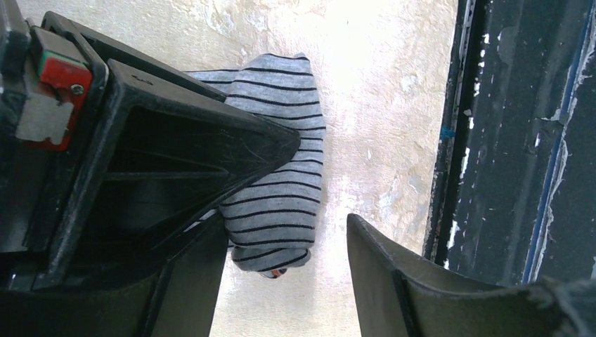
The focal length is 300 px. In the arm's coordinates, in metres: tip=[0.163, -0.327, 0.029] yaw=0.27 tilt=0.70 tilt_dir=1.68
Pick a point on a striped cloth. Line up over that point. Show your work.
Striped cloth: pixel (270, 88)
Going straight down, the gripper lands at: (286, 220)
Error right in the picture ≈ -0.008 m
Error up in the picture ≈ 0.061 m
Picture right, in the arm's axes = (cos(yaw), sin(yaw)) = (cos(0.27), sin(0.27)) = (0.964, 0.267)
Picture up, in the arm's axes = (-sin(yaw), cos(yaw)) = (-0.267, 0.964)
Move = error right * picture right + error up * picture up = -0.008 * (0.964, 0.267) + 0.061 * (-0.267, 0.964) = (-0.024, 0.057) m
Goal = tip + move = (0.163, -0.327) + (-0.024, 0.057) = (0.139, -0.270) m
Distance to move = sqrt((-0.024)^2 + 0.057^2) = 0.062 m
Lined up to begin with (within 0.02 m)? 0.062 >= 0.02, so no
